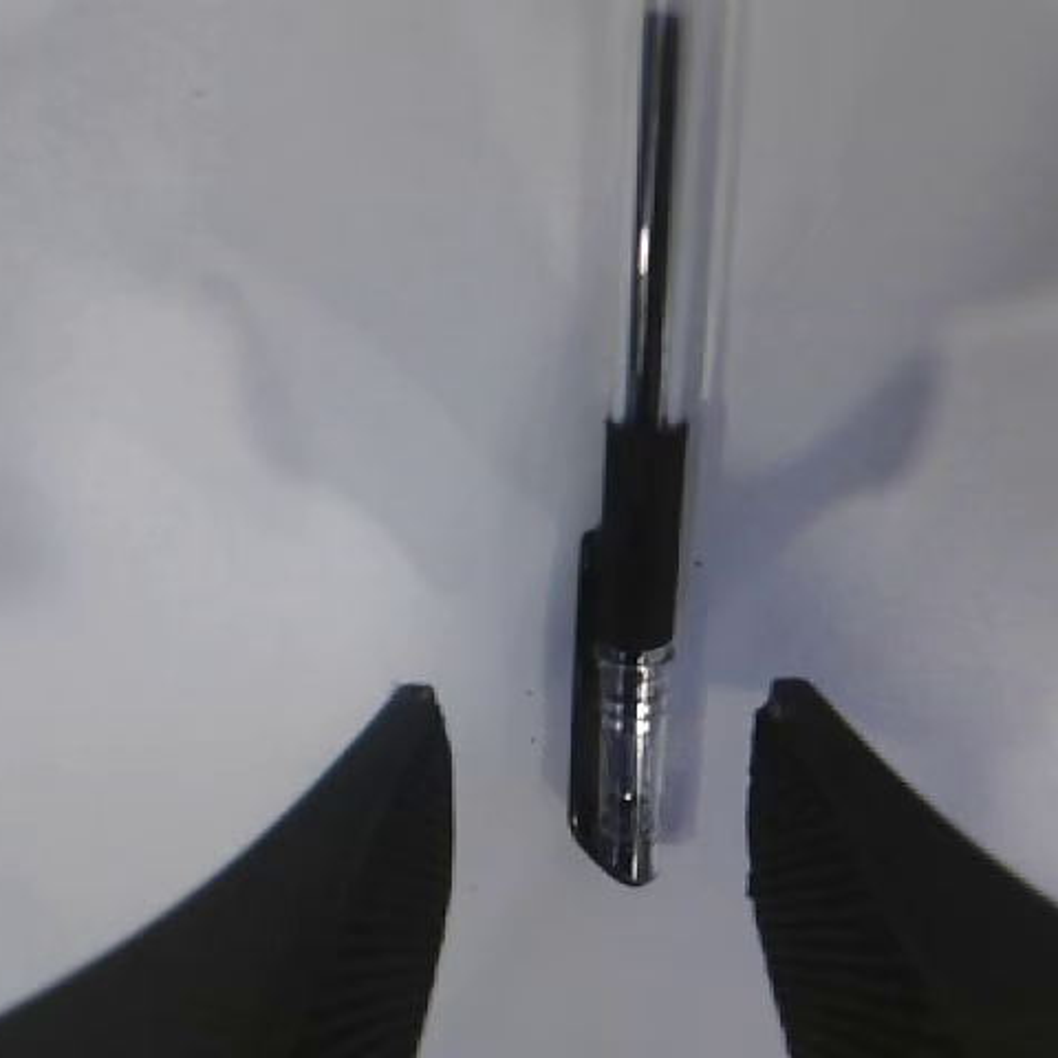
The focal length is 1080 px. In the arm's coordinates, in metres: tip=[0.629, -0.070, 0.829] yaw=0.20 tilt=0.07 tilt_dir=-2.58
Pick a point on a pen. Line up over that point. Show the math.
Pen: at (642, 554)
Going straight down, the gripper lands at: (604, 612)
Offset right in the image ≈ 0.005 m
Offset up in the image ≈ 0.008 m
Image right, in the arm's axes = (cos(yaw), sin(yaw)) = (cos(0.20), sin(0.20)) = (0.980, 0.199)
Image up, in the arm's axes = (-sin(yaw), cos(yaw)) = (-0.199, 0.980)
Move = offset right · image right + offset up · image up = 0.005 · (0.980, 0.199) + 0.008 · (-0.199, 0.980) = (0.003, 0.009) m
Target = tip + move = (0.629, -0.070) + (0.003, 0.009) = (0.632, -0.061) m
Distance to move = √(0.003² + 0.009²) = 0.009 m
Lined up already (within 0.02 m)? 0.009 < 0.02, so yes
